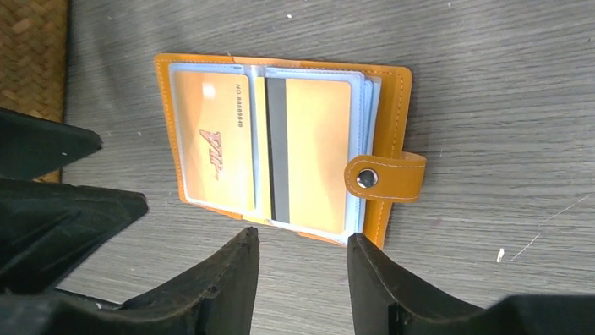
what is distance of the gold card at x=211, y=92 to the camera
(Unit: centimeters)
21.6 cm or so.

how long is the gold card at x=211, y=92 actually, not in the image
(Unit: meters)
Around 0.087 m, longest side.

